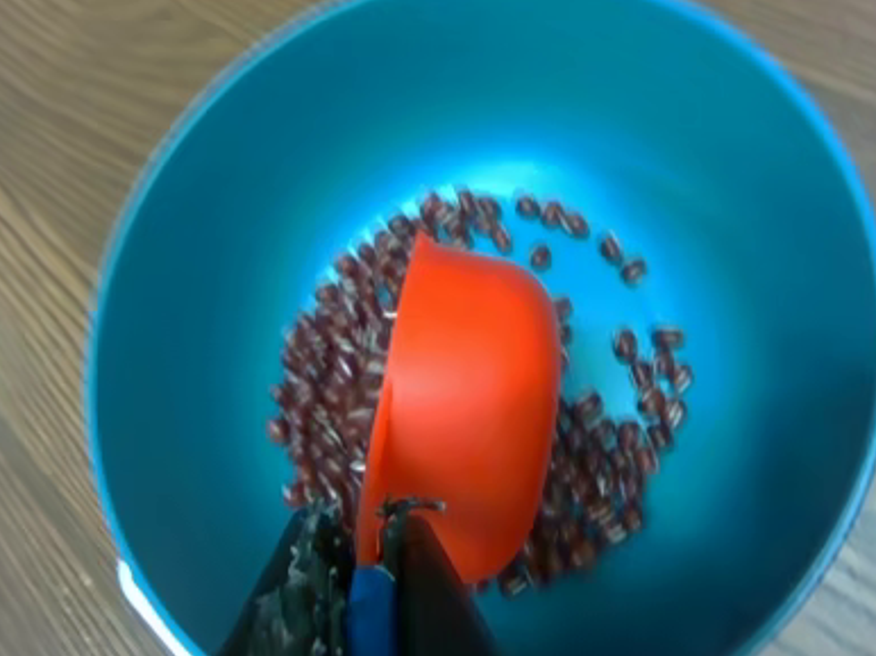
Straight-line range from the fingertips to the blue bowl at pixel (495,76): 142 millimetres.
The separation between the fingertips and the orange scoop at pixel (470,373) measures 35 millimetres.
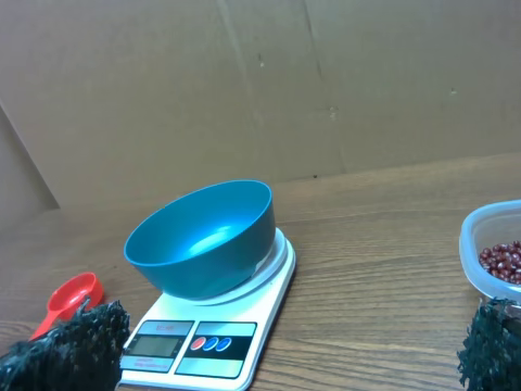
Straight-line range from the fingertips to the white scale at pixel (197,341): 284 millimetres.
